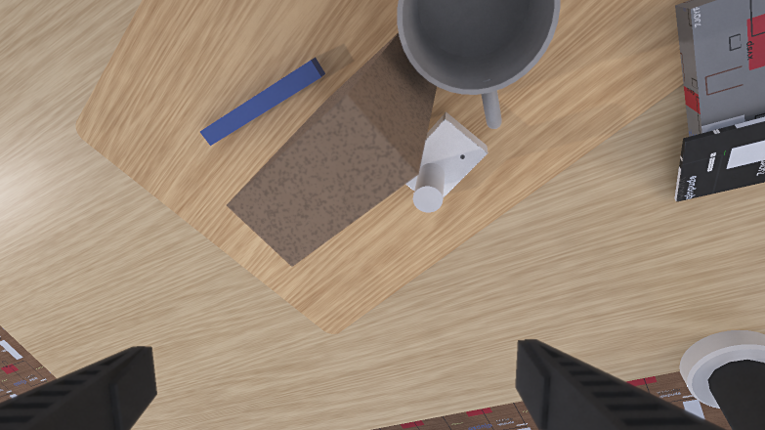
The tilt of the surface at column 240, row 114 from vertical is 90 degrees.
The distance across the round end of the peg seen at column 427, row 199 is 2.3cm.
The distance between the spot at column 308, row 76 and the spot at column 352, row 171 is 19.4cm.
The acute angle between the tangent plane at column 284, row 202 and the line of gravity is 90 degrees.
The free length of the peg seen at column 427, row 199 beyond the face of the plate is 4.5cm.
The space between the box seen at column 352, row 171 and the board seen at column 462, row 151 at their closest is 2.7cm.
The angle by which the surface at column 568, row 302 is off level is 0 degrees.
